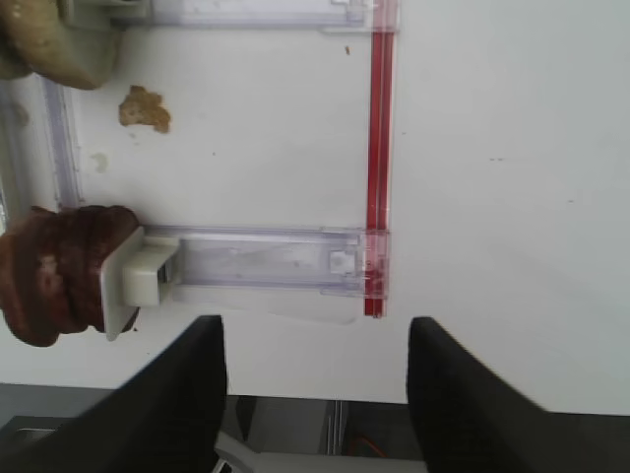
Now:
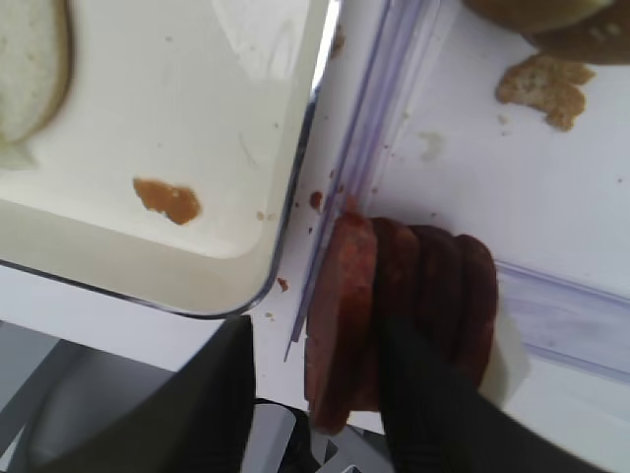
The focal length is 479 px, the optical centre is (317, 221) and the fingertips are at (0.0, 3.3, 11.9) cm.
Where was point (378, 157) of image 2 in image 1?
[74, 178]
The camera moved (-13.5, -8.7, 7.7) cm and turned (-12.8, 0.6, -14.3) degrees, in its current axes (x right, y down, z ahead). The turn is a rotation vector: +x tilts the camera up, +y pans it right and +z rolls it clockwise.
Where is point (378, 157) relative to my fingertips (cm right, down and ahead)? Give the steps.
In image 1: (74, 178)
Lens distortion: small
With the camera's turn undone = (74, 178) rotated by (12.8, -0.6, 14.3) degrees = (86, 2)
Shift in x = 86 - 378 = -292 px
Pixels from centre = 86 - 317 = -231 px
Depth = (focal length * move right - pixels from centre * move ahead) / shift = (479 * (-13.5) - (-231) * 7.7) / (-292) = (-6466.5 - (-1778.7)) / (-292) = -4687.8 / (-292) = 16.1 cm
Right of the camera = (x - centre x) * depth / focal length = (378 - 317) * 16.1 / 479 = 2.1 cm
Down from the camera = (y - centre y) * depth / focal length = (157 - 221) * 16.1 / 479 = -2.2 cm
From the fingertips = (right, down, depth) - fingertips = (2.1, -2.2, 16.1) - (0.0, 3.3, 11.9) = (2.1, -5.5, 4.2) cm
Between the fingers? no
